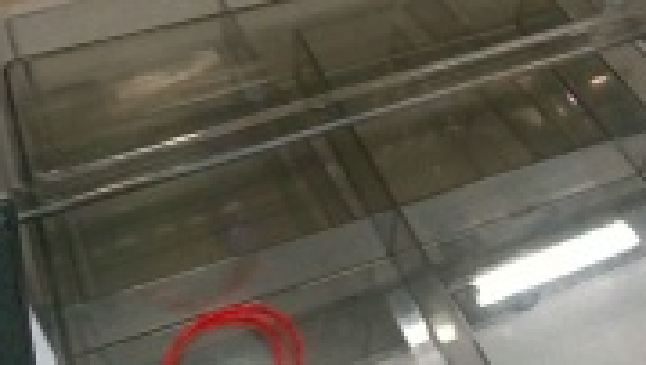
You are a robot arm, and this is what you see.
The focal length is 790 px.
The distance of the spot at column 81, row 66 from the smoky drawer box at column 424, row 149 is about 8.6cm.
Comparing how far the smoky drawer box at column 424, row 149 and the spot at column 438, row 355 are from the camera, the farther is the spot at column 438, row 355.
Measured from the camera, the spot at column 81, row 66 is 19.2cm away.
The spot at column 106, row 301 appears at a camera distance of 17.2cm.
The z-distance from the camera to the spot at column 70, row 243 is 17.0cm.
The Euclidean distance from the spot at column 438, row 222 to the spot at column 106, row 301 measures 8.5cm.
